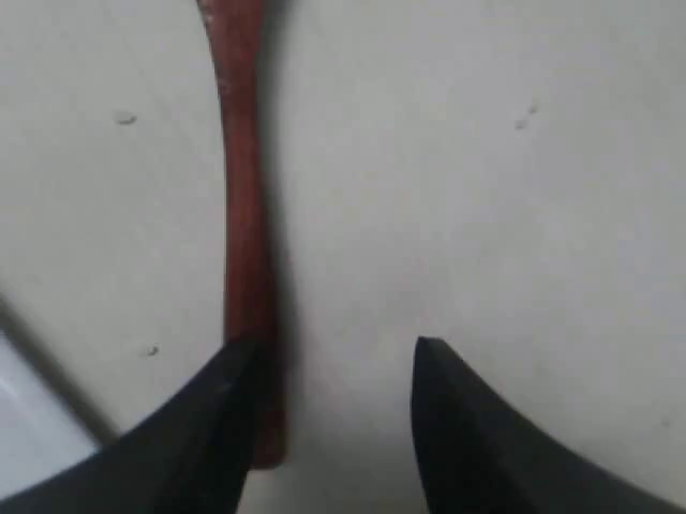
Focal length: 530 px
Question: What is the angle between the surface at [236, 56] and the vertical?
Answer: 83°.

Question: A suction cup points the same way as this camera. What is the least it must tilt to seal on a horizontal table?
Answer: 21°.

